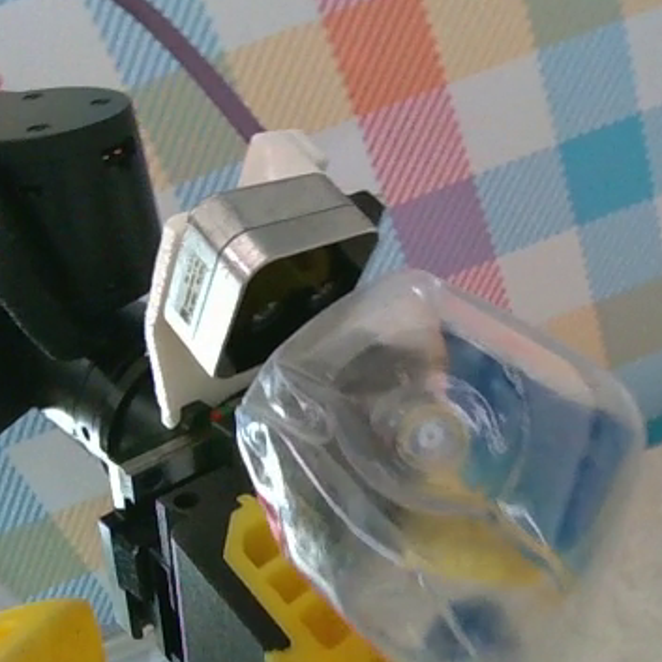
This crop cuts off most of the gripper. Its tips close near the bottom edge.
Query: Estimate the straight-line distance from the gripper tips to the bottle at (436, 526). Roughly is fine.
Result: 1 in
